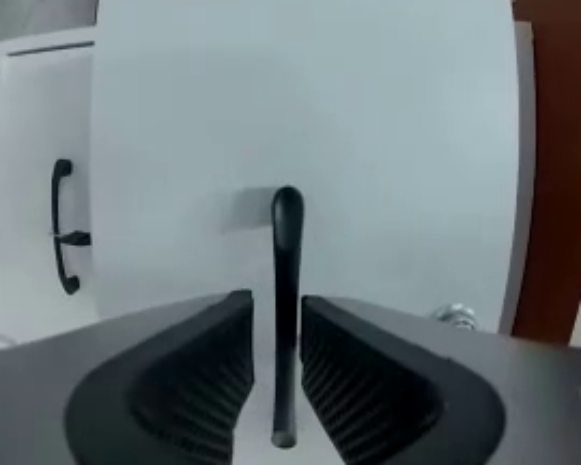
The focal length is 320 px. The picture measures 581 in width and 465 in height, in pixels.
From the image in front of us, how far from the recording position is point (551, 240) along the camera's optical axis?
17.6 cm

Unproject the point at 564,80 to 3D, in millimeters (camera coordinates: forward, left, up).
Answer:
(145, -164, 78)

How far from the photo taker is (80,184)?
24.0 centimetres

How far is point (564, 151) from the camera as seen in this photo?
156 millimetres

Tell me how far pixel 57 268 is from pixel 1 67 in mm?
198

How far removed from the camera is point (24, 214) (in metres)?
0.25

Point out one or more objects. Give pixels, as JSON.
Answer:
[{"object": "black drawer handle", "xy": [280, 285]}]

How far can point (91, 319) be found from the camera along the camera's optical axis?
276mm

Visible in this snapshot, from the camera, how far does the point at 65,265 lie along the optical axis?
0.863 ft

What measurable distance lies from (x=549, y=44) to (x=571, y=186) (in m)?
0.09

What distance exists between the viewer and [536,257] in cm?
19.0

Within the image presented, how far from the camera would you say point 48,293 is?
27.5 centimetres

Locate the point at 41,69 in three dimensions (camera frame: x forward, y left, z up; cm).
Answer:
(21.4, 21.9, 12.9)
